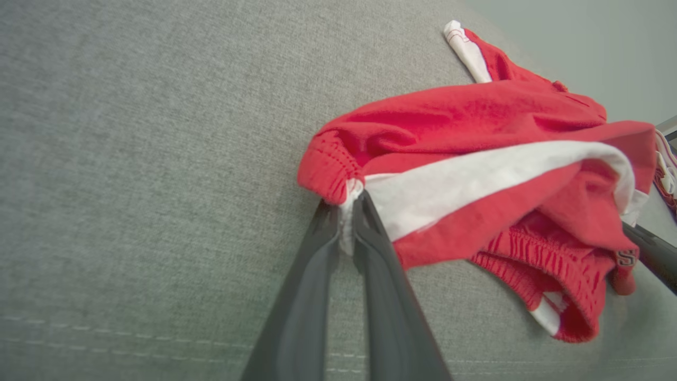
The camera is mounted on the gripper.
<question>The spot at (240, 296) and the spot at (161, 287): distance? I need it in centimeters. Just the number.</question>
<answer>2.7</answer>
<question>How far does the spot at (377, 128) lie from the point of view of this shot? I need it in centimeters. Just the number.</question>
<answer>11.2</answer>
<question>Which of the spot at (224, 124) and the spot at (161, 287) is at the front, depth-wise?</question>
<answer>spot at (161, 287)</answer>
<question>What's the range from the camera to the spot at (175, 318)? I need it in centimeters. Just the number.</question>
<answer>8.7</answer>
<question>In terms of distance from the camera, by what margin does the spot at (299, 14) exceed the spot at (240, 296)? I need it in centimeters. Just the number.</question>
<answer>6.0</answer>
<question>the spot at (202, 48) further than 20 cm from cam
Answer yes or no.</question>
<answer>No.</answer>
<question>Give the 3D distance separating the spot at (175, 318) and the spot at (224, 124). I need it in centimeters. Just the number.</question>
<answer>7.6</answer>
